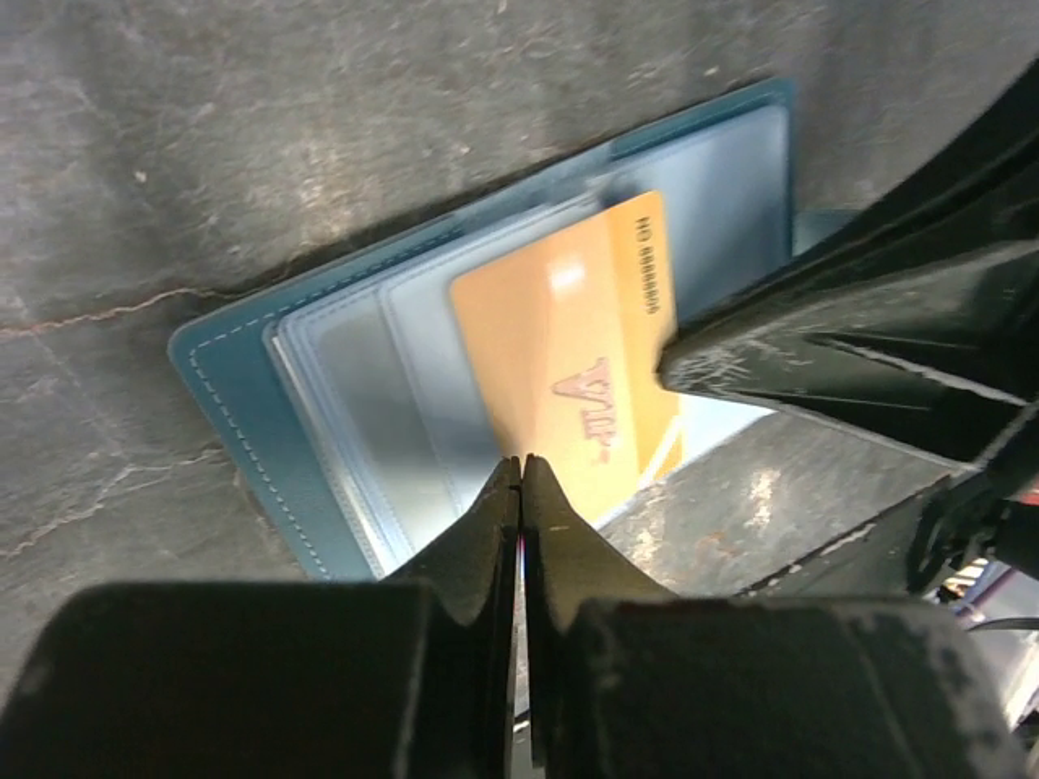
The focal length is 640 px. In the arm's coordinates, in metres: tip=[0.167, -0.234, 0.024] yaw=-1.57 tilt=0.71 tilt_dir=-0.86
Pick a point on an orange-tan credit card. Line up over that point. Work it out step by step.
Orange-tan credit card: pixel (572, 309)
Spot straight below the gripper: (485, 446)
Gap right in the image ≈ 0.016 m
Gap up in the image ≈ 0.037 m
Image right, in the arm's axes = (cos(yaw), sin(yaw)) = (cos(-1.57), sin(-1.57)) = (0.001, -1.000)
Image up, in the arm's axes = (-sin(yaw), cos(yaw)) = (1.000, 0.001)
Move = gap right · image right + gap up · image up = 0.016 · (0.001, -1.000) + 0.037 · (1.000, 0.001) = (0.037, -0.016) m
Goal = tip + move = (0.167, -0.234) + (0.037, -0.016) = (0.204, -0.250) m
Length of the move = √(0.037² + (-0.016)²) = 0.040 m
Already lined up (within 0.02 m)? 0.040 ≥ 0.02, so no
